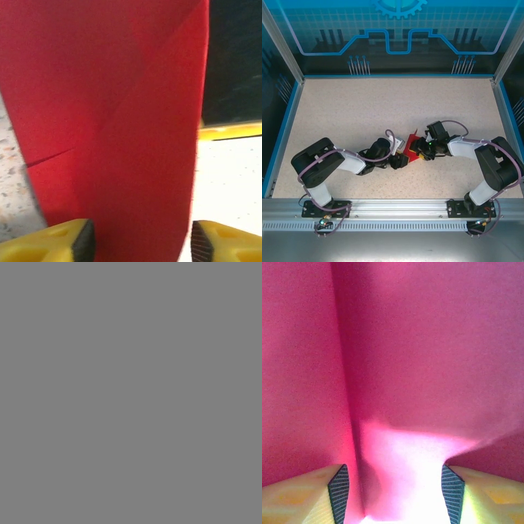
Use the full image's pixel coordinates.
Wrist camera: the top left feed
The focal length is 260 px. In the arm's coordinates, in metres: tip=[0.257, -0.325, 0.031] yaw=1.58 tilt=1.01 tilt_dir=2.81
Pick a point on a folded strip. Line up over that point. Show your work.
Folded strip: pixel (126, 109)
Going straight down, the gripper lands at: (139, 233)
Gap right in the picture ≈ -0.017 m
Gap up in the picture ≈ 0.035 m
Picture right, in the arm's axes = (cos(yaw), sin(yaw)) = (cos(1.58), sin(1.58)) = (-0.009, 1.000)
Picture up, in the arm's axes = (-sin(yaw), cos(yaw)) = (-1.000, -0.009)
Move = gap right * picture right + gap up * picture up = -0.017 * (-0.009, 1.000) + 0.035 * (-1.000, -0.009) = (-0.035, -0.017) m
Target = tip + move = (0.257, -0.325) + (-0.035, -0.017) = (0.222, -0.342) m
Length of the move = sqrt((-0.035)^2 + (-0.017)^2) = 0.039 m
Already lined up (within 0.02 m)? 0.039 >= 0.02, so no
